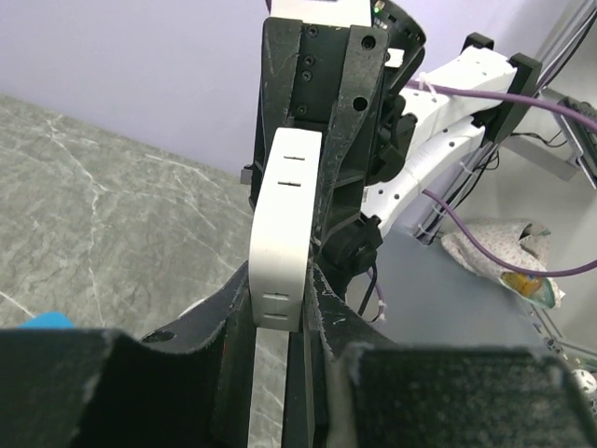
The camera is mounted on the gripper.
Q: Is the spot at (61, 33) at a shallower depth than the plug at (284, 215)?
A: Nope.
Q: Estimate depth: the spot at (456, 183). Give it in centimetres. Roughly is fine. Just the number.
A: 75
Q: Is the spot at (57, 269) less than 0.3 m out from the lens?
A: Nope.
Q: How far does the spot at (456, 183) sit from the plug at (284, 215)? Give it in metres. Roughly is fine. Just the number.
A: 0.72
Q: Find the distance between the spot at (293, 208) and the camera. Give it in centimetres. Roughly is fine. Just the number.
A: 11
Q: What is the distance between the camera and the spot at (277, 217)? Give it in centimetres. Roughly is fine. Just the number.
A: 11
